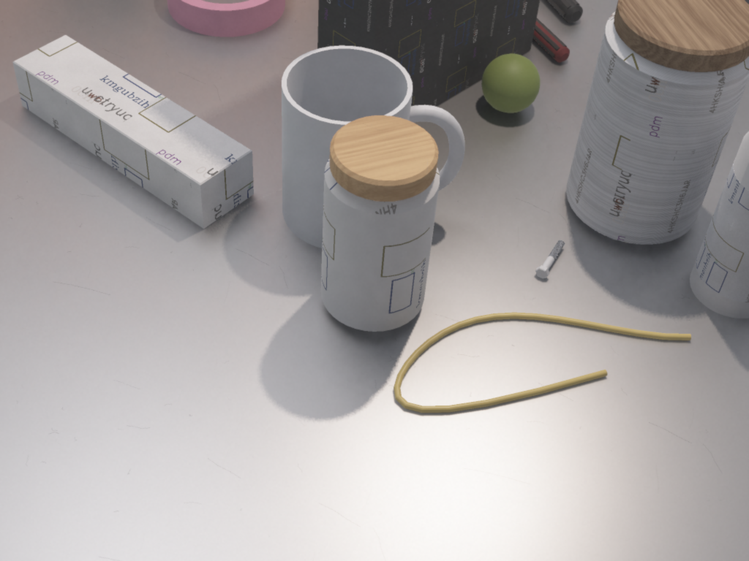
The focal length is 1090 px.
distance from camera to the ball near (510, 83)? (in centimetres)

78.2

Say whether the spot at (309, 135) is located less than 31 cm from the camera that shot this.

no

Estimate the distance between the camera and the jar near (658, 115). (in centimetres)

64.2

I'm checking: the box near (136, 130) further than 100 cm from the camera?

no

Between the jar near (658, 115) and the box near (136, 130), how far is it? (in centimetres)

33.0

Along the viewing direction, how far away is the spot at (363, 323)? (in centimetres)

64.6

